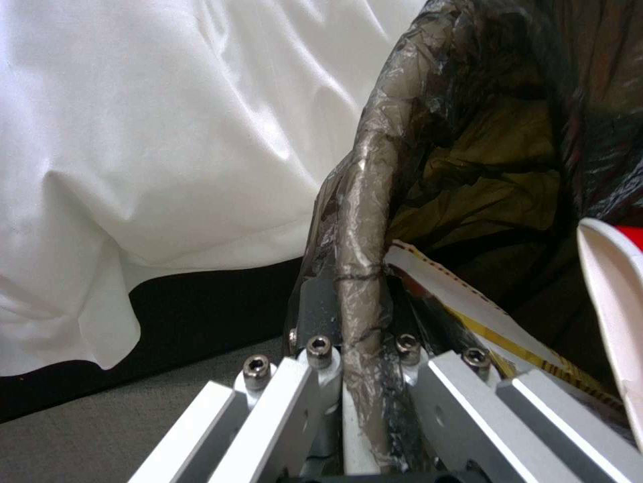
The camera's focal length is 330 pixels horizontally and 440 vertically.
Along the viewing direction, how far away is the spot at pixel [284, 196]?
24.7 cm or so.
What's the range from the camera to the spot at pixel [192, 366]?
I'd estimate 40.9 cm.
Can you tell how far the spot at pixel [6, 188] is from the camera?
Approximately 17.1 cm.
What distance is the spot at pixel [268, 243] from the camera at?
27.0 cm from the camera.
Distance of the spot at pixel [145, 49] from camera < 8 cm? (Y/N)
N.
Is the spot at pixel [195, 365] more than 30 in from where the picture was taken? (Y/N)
N.
